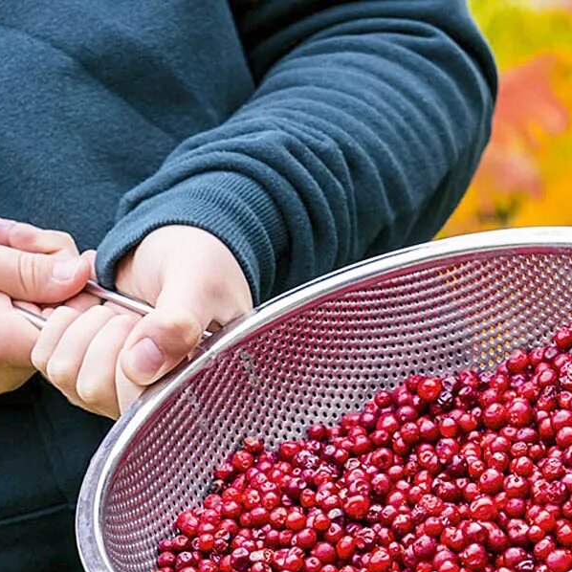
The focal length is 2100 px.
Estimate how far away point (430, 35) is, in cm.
89.0
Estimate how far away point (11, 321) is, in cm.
76.0
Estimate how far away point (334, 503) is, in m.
0.80
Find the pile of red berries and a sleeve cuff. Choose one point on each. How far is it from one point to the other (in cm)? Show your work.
Pile of red berries: pixel (442, 493), depth ≈ 79.6 cm
Sleeve cuff: pixel (213, 215), depth ≈ 77.2 cm
Offset in the image plane ≈ 13.3 cm
Depth offset = 79.6 - 77.2 = 2.4 cm
Total distance = sqrt(offset in the image plane^2 + depth offset^2) = sqrt(13.3^2 + 2.4^2) = 13.5 cm
